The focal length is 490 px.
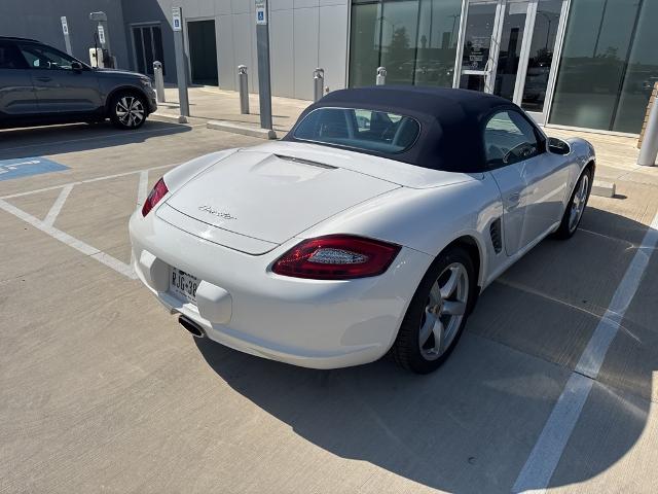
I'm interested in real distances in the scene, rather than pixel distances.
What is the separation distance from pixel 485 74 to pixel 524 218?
9.73m

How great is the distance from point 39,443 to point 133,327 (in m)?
0.97

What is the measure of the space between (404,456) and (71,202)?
16.2 ft

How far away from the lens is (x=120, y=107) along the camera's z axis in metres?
9.98

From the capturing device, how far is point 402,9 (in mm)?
13141

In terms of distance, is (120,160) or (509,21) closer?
(120,160)

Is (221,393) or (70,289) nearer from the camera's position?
(221,393)

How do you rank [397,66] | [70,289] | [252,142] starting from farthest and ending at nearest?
[397,66] → [252,142] → [70,289]

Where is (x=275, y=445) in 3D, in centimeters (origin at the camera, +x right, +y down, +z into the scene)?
(-25, 92, 225)

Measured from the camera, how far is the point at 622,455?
2203mm

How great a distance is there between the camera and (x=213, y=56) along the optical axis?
22281 mm

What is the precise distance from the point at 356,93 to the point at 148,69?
901 inches

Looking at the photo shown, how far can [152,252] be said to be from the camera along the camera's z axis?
8.45ft

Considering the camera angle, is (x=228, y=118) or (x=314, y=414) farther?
(x=228, y=118)

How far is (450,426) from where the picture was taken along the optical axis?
7.75 ft

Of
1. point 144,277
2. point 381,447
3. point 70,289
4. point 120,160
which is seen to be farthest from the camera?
point 120,160

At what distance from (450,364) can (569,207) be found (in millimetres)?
2458

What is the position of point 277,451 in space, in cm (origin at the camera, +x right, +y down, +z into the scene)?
(-24, 93, 221)

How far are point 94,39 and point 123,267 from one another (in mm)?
21520

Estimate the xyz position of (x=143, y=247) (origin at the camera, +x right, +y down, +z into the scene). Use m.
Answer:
(-1.02, 0.00, 2.67)

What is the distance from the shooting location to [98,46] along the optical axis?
19.9 m

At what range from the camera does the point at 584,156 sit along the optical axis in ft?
14.9

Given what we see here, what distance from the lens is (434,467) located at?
2139mm
